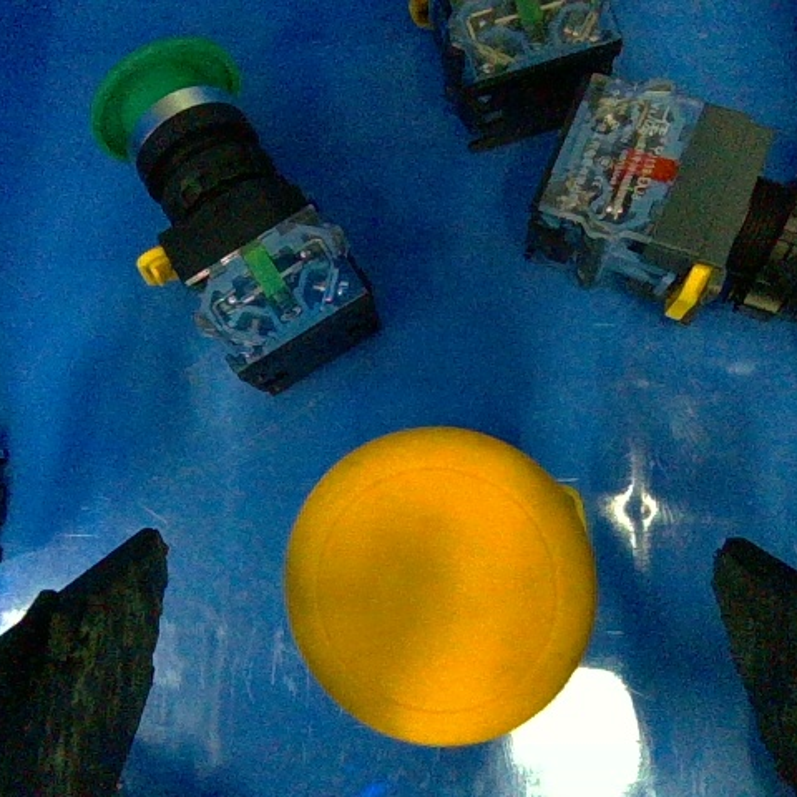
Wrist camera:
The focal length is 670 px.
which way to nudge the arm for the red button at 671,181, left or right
right
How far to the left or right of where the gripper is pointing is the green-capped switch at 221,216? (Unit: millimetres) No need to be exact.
41 to the left
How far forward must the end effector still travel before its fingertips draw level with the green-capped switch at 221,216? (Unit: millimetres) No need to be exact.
66
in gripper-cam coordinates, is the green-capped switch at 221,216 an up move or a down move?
up
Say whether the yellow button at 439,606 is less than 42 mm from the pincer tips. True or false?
True
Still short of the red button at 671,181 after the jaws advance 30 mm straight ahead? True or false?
True
